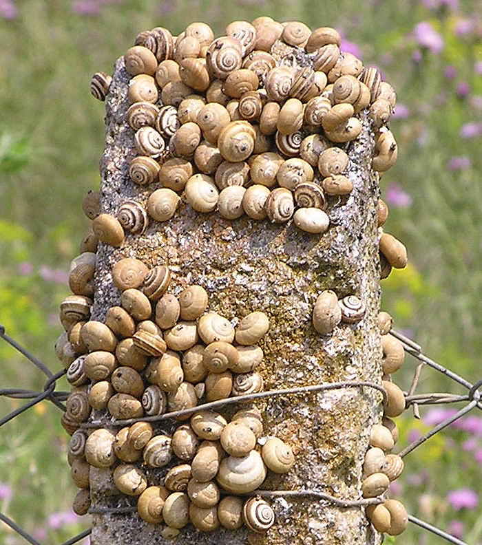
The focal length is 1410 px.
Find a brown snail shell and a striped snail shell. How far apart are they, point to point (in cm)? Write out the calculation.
Brown snail shell: pixel (152, 504), depth ≈ 57.1 cm
Striped snail shell: pixel (224, 56), depth ≈ 59.3 cm
Gap across the image ≈ 18.7 cm
Depth gap = 59.3 − 57.1 = 2.2 cm
Total distance = √(gap across the image² + depth gap²) = √(18.7² + 2.2²) = 18.8 cm
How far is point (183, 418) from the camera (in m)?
0.57
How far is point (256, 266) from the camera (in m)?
0.58
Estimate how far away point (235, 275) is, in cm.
58.0
